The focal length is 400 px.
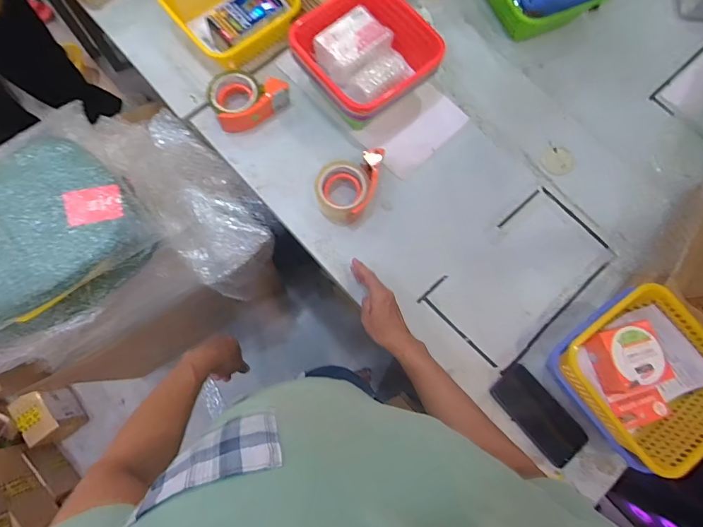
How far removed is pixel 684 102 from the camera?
870mm

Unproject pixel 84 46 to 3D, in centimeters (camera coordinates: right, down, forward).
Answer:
(-110.8, -89.7, 160.4)

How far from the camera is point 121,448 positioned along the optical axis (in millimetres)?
404

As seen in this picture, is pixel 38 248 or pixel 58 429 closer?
pixel 38 248

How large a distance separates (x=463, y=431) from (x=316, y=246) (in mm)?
392

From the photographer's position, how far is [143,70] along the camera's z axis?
81.9 centimetres

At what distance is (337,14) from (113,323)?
0.873m

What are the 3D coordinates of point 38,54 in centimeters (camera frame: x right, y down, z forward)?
(-94.7, -63.3, 116.2)

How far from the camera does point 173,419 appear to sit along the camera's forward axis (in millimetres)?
477

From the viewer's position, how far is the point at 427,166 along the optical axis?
2.624 feet

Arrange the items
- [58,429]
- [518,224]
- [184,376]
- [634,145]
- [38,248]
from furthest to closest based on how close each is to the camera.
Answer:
[58,429], [634,145], [518,224], [38,248], [184,376]

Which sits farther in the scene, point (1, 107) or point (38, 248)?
point (1, 107)

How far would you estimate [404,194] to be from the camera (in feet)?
2.565

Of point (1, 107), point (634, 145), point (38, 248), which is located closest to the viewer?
point (38, 248)

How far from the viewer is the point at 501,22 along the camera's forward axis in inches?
34.77

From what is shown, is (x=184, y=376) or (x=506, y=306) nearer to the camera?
(x=184, y=376)

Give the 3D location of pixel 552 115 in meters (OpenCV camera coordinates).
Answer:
(0.424, -0.313, 0.870)

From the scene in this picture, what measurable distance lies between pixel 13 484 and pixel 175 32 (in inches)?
48.54

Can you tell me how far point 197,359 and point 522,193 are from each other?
0.667 m

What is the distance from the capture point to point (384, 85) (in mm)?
734

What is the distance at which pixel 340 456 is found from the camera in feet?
0.895

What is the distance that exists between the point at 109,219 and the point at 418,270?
56.5 centimetres

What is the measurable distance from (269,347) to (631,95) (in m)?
1.226
